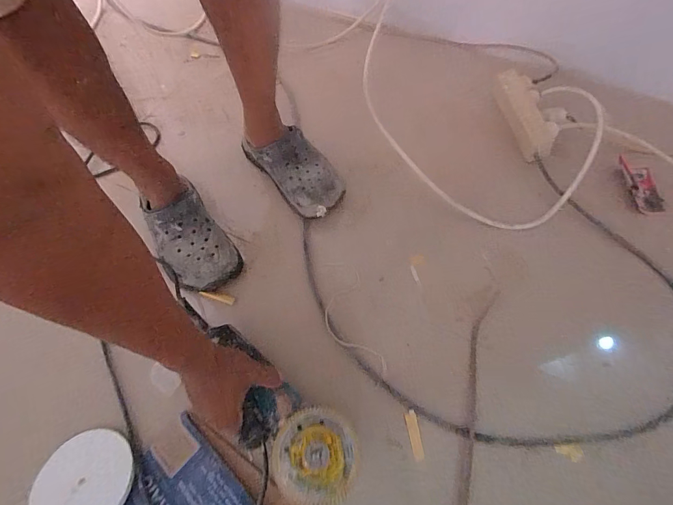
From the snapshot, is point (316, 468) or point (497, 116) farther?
point (497, 116)

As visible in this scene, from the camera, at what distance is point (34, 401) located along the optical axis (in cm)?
50.2

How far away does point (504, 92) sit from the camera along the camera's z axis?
0.727 metres

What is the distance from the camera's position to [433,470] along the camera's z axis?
1.543 feet

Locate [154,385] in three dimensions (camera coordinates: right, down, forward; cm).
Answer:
(-25.9, 18.9, 51.6)

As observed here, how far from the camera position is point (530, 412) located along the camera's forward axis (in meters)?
0.511

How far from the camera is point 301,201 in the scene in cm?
61.4

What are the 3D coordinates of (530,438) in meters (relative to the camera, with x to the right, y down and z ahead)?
(0.265, 0.254, 0.496)

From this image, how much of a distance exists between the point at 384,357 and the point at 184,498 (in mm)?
313

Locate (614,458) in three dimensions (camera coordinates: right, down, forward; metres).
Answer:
(0.371, 0.275, 0.485)

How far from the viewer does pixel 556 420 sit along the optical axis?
507mm

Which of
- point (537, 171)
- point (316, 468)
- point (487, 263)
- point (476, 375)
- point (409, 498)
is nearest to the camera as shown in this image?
point (316, 468)

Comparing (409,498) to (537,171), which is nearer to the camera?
(409,498)

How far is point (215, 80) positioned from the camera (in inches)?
32.08

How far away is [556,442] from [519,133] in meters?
0.526

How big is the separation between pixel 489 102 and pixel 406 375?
573mm

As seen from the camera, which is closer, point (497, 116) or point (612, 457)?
point (612, 457)

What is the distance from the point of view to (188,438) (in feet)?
1.577

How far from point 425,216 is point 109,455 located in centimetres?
57.3

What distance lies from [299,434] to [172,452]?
0.187 m

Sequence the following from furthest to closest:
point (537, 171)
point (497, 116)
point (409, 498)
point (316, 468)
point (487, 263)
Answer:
point (497, 116) → point (537, 171) → point (487, 263) → point (409, 498) → point (316, 468)

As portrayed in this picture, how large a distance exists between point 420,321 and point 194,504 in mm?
385

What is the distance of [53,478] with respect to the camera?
45.0cm
